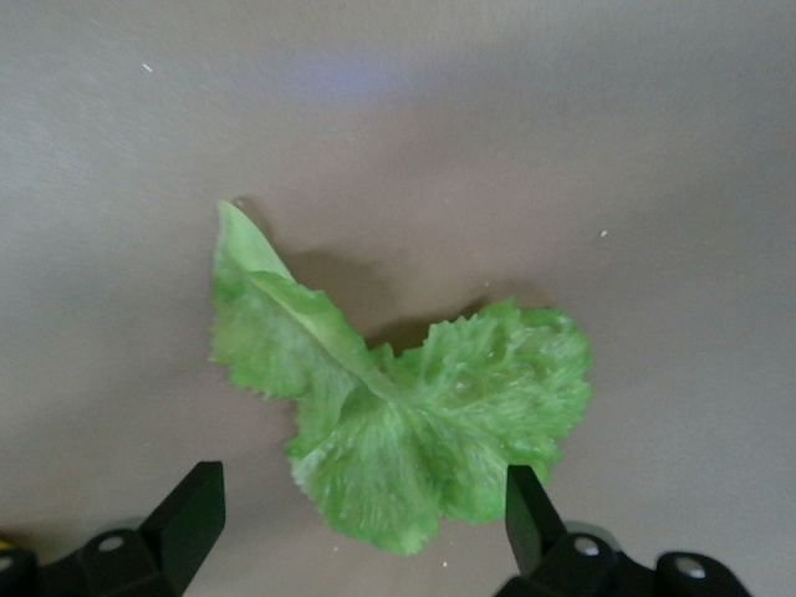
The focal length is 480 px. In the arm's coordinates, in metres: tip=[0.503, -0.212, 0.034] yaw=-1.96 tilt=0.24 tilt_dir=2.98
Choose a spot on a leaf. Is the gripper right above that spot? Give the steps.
Leaf: at (398, 409)
Going straight down, the gripper lands at: (369, 428)
Gap right in the image ≈ 0.012 m
Gap up in the image ≈ 0.006 m
Image right, in the arm's axes = (cos(yaw), sin(yaw)) = (cos(-1.96), sin(-1.96)) = (-0.379, -0.925)
Image up, in the arm's axes = (-sin(yaw), cos(yaw)) = (0.925, -0.379)
Move = gap right × image right + gap up × image up = 0.012 × (-0.379, -0.925) + 0.006 × (0.925, -0.379) = (0.001, -0.013) m
Target = tip + move = (0.503, -0.212) + (0.001, -0.013) = (0.504, -0.225) m
Length of the move = √(0.001² + (-0.013)²) = 0.013 m
Lined up (within 0.02 m)? 0.013 < 0.02, so yes
